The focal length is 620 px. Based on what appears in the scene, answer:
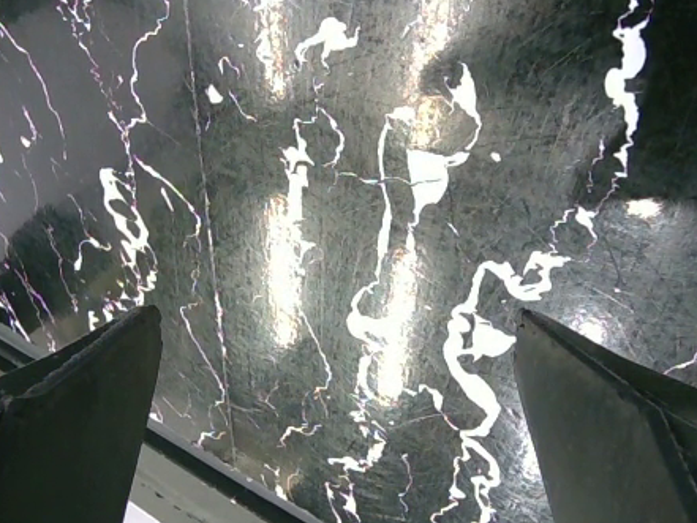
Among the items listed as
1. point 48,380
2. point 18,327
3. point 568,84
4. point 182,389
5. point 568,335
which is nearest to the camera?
point 48,380

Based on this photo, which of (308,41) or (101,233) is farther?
(101,233)

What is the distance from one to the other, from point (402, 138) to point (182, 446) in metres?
0.306

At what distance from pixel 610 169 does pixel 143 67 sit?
16.1 cm

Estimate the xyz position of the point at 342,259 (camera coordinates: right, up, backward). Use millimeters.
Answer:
(-2, 1, -223)

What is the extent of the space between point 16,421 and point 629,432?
8.6 cm

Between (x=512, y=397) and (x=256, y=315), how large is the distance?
11.4 cm

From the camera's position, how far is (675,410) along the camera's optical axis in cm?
8.6

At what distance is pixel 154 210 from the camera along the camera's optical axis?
0.879ft

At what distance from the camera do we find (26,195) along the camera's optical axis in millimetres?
322

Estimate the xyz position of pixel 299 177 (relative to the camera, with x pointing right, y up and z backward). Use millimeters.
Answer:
(-17, 29, -211)

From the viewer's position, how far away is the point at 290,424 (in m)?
0.314

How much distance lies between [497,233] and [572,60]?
5.6 cm

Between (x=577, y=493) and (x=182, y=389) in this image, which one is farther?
(x=182, y=389)

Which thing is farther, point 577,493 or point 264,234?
point 264,234

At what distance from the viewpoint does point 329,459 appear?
314 millimetres

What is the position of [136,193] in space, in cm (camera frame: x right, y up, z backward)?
(-9.2, 3.0, -26.7)

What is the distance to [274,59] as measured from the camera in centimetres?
18.7

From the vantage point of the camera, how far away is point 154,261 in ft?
0.959

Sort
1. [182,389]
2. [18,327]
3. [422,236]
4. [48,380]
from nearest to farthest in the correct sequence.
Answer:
[48,380], [422,236], [182,389], [18,327]

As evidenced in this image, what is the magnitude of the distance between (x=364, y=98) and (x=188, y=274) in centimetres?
14.0

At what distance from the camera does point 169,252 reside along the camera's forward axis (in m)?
0.280

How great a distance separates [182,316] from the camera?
309mm
